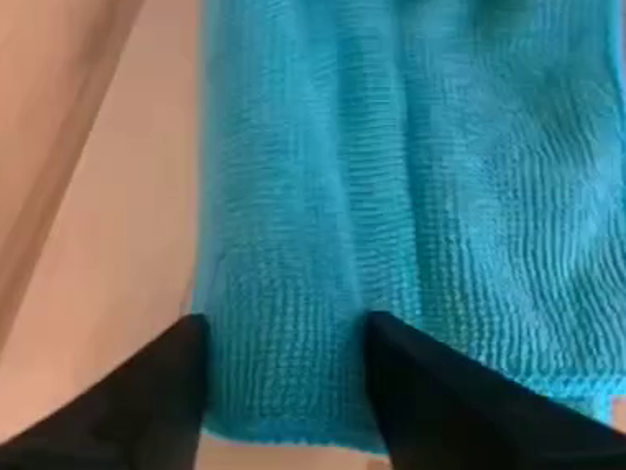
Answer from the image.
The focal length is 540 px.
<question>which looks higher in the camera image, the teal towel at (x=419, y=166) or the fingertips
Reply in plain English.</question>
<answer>The teal towel at (x=419, y=166) is higher in the camera image.</answer>
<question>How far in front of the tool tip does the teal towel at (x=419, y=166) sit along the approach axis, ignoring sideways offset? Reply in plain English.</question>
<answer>Around 1.9 cm to go.</answer>
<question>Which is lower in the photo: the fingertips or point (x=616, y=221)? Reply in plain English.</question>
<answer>The fingertips are lower in the photo.</answer>
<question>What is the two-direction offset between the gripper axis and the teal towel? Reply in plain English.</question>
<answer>2.9 cm right and 3.1 cm up to line up with the teal towel.</answer>
